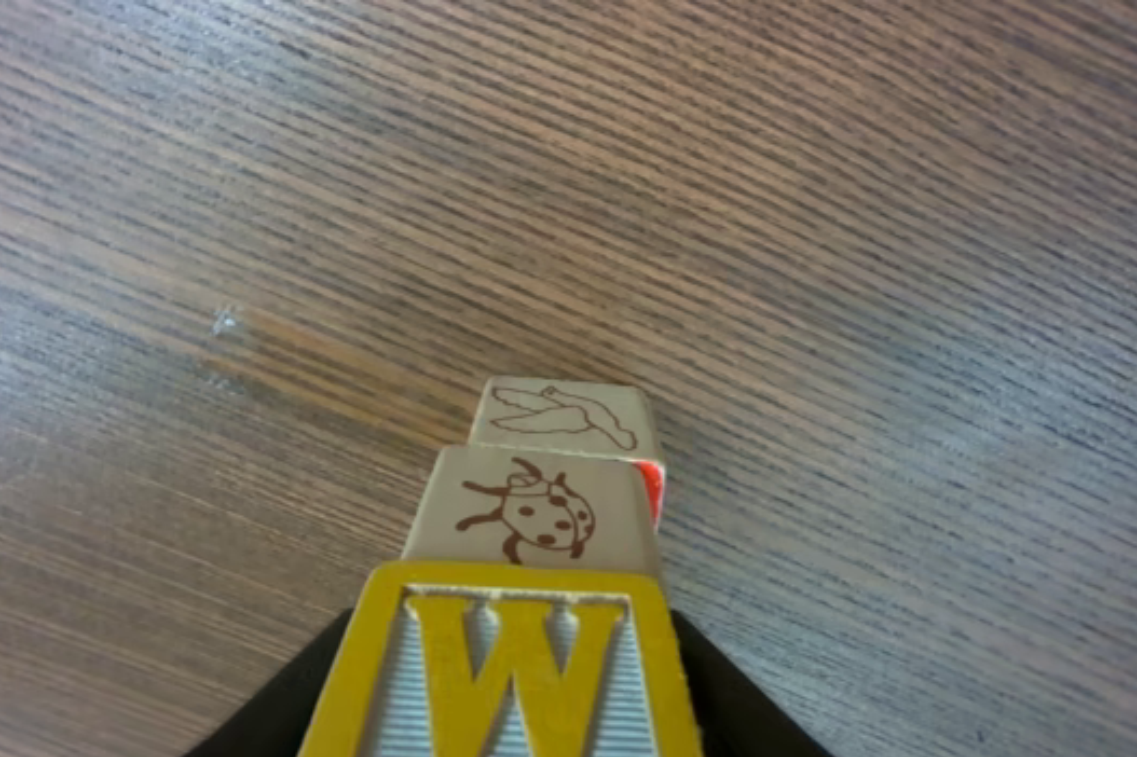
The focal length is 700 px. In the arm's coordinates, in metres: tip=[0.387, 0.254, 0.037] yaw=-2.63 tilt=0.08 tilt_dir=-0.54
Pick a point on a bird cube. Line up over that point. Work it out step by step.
Bird cube: pixel (555, 417)
Going straight down, the gripper lands at: (524, 481)
Gap right in the image ≈ 0.006 m
Gap up in the image ≈ 0.022 m
Image right, in the arm's axes = (cos(yaw), sin(yaw)) = (cos(-2.63), sin(-2.63)) = (-0.872, -0.490)
Image up, in the arm's axes = (-sin(yaw), cos(yaw)) = (0.490, -0.872)
Move = gap right × image right + gap up × image up = 0.006 × (-0.872, -0.490) + 0.022 × (0.490, -0.872) = (0.006, -0.022) m
Target = tip + move = (0.387, 0.254) + (0.006, -0.022) = (0.393, 0.232) m
Distance to move = √(0.006² + (-0.022)²) = 0.023 m
Lined up already (within 0.02 m)? 0.023 ≥ 0.02, so no
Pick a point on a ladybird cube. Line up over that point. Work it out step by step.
Ladybird cube: pixel (527, 507)
Going straight down, the gripper lands at: (524, 481)
Gap right in the image ≈ 0.002 m
Gap up in the image ≈ 0.022 m (measured in the arm's xy plane; from this camera angle, the point appears below the landing spot)
Image right, in the arm's axes = (cos(yaw), sin(yaw)) = (cos(-2.63), sin(-2.63)) = (-0.872, -0.490)
Image up, in the arm's axes = (-sin(yaw), cos(yaw)) = (0.490, -0.872)
Move = gap right × image right + gap up × image up = 0.002 × (-0.872, -0.490) + 0.022 × (0.490, -0.872) = (0.009, -0.020) m
Target = tip + move = (0.387, 0.254) + (0.009, -0.020) = (0.396, 0.234) m
Distance to move = √(0.009² + (-0.020)²) = 0.022 m
Lined up already (within 0.02 m)? 0.022 ≥ 0.02, so no
